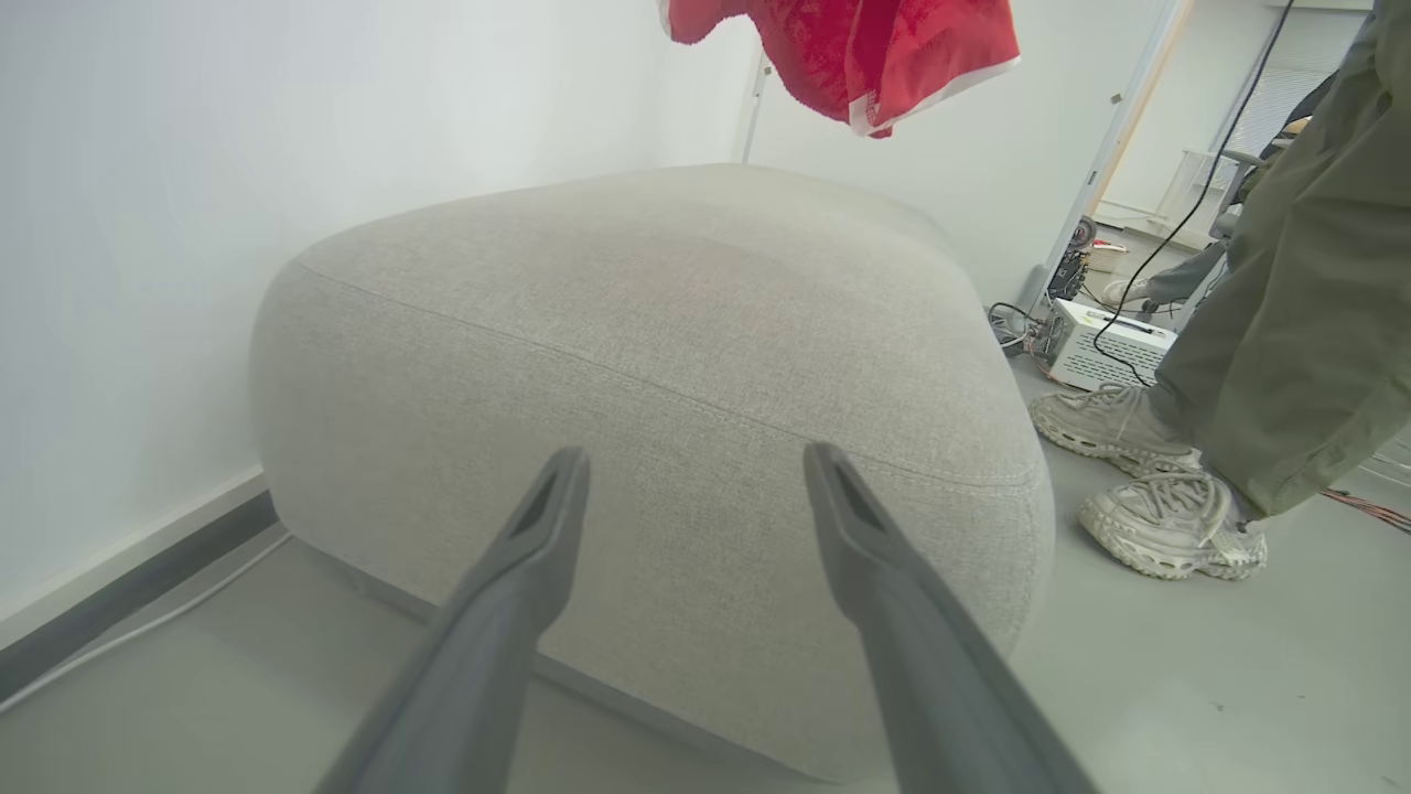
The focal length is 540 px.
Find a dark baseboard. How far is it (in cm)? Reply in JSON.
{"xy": [136, 580], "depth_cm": 44.0}
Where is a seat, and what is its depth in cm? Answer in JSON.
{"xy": [663, 331], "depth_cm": 31.4}
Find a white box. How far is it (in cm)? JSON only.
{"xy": [1111, 342], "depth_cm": 128.8}
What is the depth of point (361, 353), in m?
0.33
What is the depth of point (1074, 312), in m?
1.35
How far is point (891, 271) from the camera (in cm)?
45.4
